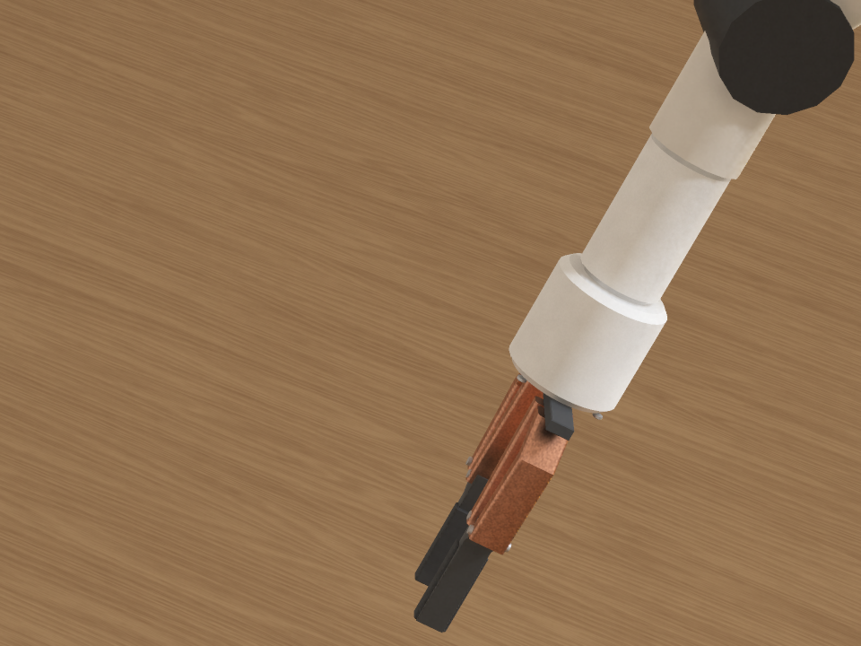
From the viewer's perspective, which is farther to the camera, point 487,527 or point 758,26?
point 487,527

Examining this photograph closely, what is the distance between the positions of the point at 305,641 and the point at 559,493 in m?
0.458

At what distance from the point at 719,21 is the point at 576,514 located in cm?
233.6

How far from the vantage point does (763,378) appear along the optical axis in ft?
12.686

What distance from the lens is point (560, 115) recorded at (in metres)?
4.396

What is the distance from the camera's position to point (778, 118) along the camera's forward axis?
4.483 m

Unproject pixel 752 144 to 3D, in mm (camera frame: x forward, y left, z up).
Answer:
(1279, -144, 80)

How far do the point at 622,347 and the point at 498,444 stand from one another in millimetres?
98

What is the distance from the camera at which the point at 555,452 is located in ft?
4.278

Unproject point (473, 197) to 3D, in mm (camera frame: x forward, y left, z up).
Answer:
(4155, -62, 182)

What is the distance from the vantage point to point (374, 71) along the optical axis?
4430 mm

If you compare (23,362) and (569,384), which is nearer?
(569,384)

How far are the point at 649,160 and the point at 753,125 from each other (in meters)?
0.050

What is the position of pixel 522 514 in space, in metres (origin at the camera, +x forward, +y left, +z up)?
(1.313, -0.042, -0.088)

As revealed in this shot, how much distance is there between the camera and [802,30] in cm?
123.9

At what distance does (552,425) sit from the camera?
129.1 cm

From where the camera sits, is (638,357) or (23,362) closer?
(638,357)

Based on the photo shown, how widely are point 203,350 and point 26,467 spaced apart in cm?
35.2

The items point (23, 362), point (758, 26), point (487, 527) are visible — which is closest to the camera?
point (758, 26)

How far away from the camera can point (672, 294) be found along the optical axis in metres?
4.010

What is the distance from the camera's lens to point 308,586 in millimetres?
3366

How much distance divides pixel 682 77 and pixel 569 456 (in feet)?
7.854

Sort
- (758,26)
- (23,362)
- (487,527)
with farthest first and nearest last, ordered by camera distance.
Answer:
(23,362) → (487,527) → (758,26)
